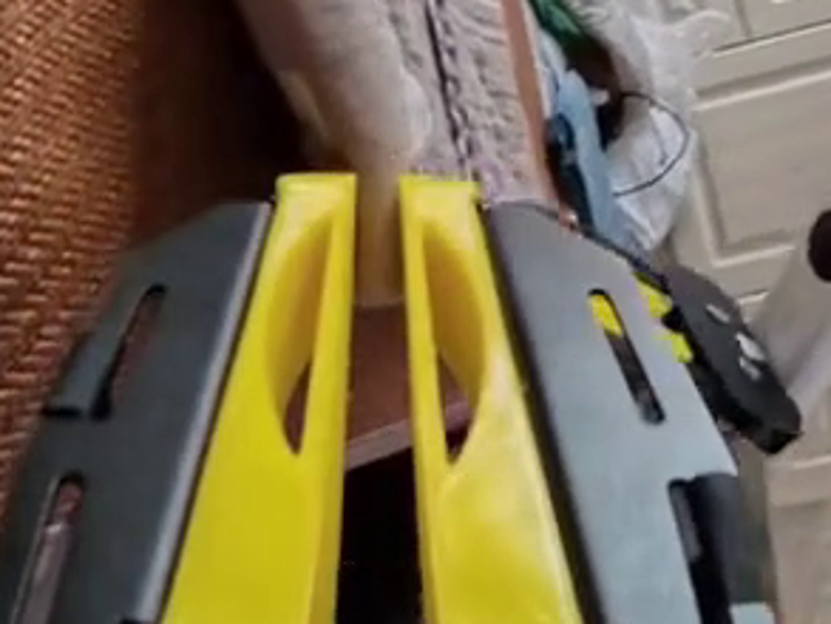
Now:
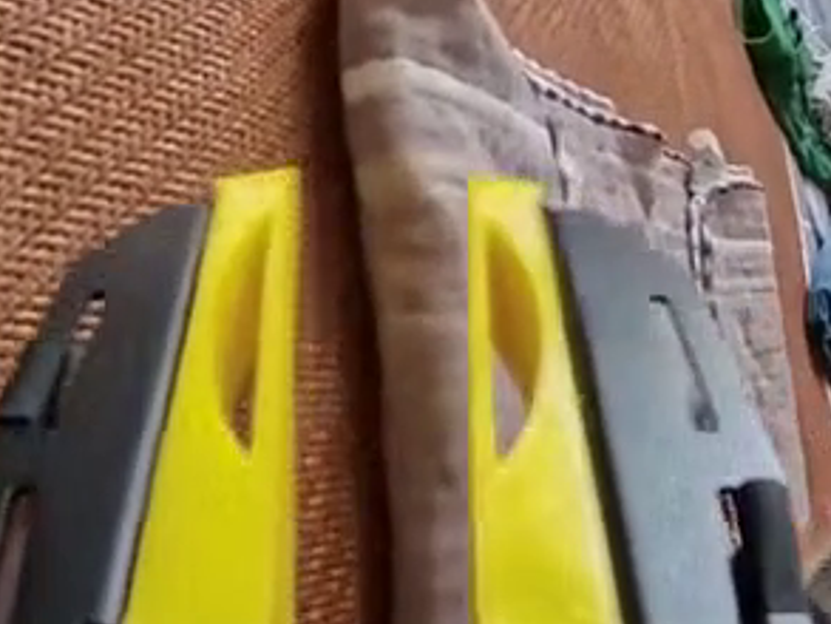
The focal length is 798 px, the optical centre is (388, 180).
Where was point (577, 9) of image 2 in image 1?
out of view
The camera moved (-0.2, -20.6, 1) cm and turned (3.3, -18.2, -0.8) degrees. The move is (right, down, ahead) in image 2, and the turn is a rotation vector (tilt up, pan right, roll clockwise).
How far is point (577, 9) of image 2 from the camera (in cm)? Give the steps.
In image 1: out of view, so can't triangulate
Estimated depth ~ 63.6 cm
